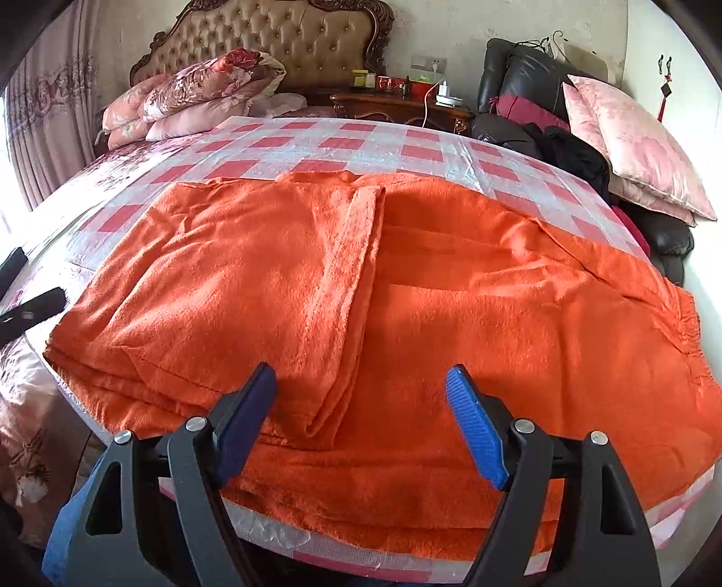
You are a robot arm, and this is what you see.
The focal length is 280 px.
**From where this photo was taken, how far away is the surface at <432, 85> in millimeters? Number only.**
930

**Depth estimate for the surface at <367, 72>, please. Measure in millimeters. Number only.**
1006

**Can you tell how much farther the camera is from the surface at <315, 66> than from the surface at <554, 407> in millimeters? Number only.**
965

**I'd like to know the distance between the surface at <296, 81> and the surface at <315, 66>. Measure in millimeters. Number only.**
136

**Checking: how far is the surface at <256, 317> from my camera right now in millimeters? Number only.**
130

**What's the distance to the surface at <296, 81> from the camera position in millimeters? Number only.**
1136

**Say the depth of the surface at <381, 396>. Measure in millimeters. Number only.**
111

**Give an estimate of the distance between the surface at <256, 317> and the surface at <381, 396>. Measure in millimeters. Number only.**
71

